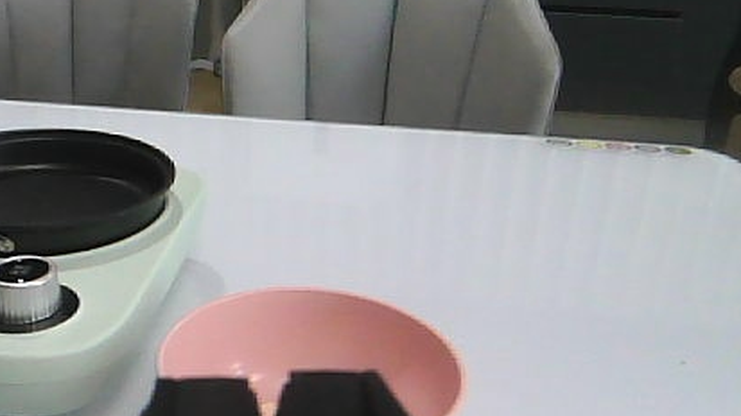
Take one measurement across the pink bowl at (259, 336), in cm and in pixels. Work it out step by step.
Real span ≈ 13.1 cm
Edges: (160, 354), (458, 361)
Apparent span = √((458 - 160)² + (361 - 354)²) = 298 px
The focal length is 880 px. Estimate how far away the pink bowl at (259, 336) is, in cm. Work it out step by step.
Distance = focal length · real span / apparent span = 880 · 13.1 / 298 = 38.7 cm
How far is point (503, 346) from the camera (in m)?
0.516
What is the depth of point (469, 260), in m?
0.623
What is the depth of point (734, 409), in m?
0.464
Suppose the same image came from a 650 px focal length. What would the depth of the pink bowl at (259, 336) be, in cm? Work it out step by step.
Distance = focal length · real span / apparent span = 650 · 13.1 / 298 = 28.6 cm
